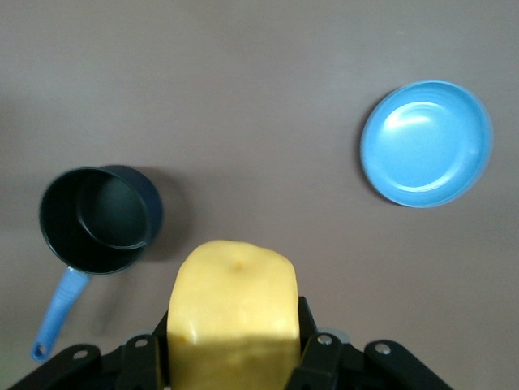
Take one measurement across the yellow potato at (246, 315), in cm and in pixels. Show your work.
Real span: about 5.0 cm
Edges: (167, 315), (298, 315)
Span in pixels = 298 - 167 = 131 px
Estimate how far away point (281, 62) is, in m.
0.49
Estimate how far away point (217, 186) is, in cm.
53.7
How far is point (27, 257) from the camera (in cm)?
57.5
